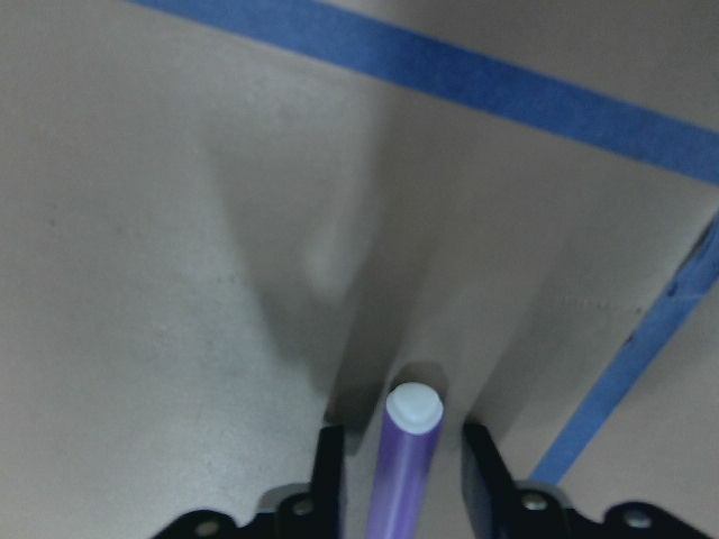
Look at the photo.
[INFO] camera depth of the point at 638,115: 105 mm
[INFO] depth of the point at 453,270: 125 mm
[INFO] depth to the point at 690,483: 165 mm
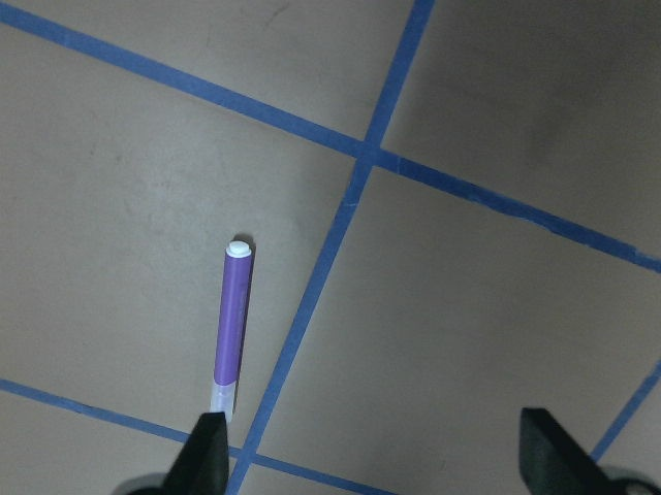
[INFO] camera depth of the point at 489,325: 314 mm
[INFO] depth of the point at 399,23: 248 mm
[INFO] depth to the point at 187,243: 294 mm
